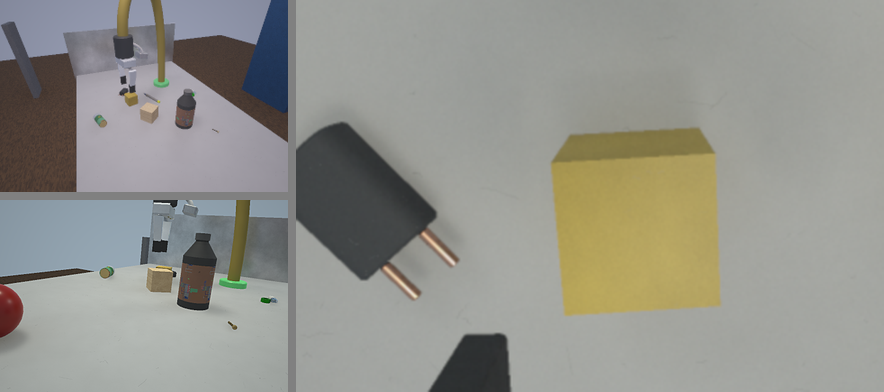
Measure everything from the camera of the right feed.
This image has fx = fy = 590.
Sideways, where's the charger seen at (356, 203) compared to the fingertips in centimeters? left: 10.9
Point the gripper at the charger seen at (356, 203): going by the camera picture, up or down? up
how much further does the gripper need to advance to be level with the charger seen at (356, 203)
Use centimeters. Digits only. 7.0
